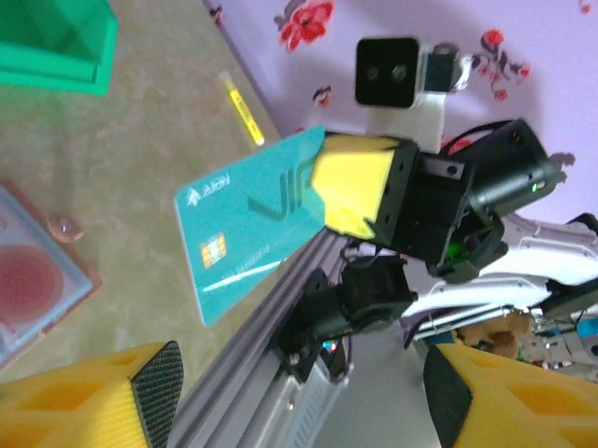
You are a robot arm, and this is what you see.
the teal card depth value = 5 inches
